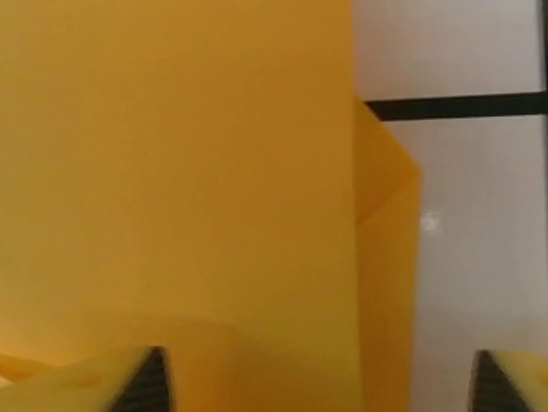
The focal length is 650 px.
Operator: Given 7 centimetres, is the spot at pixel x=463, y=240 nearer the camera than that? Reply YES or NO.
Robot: NO
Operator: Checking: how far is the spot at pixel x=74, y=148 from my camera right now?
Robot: The z-distance from the camera to the spot at pixel x=74, y=148 is 11.6 centimetres.
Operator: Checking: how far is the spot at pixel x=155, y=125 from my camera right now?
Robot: As far as I can tell, the spot at pixel x=155, y=125 is 10.6 centimetres from the camera.
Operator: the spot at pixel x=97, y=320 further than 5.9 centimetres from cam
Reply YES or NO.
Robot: YES
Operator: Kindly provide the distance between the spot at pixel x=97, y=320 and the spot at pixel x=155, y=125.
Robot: Measured in 3D, the distance from the spot at pixel x=97, y=320 to the spot at pixel x=155, y=125 is 3.9 centimetres.
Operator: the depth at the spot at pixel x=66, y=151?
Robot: In camera coordinates, the spot at pixel x=66, y=151 has a depth of 11.7 centimetres.
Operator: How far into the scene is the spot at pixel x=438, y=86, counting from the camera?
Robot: The range from the camera to the spot at pixel x=438, y=86 is 11.3 centimetres.
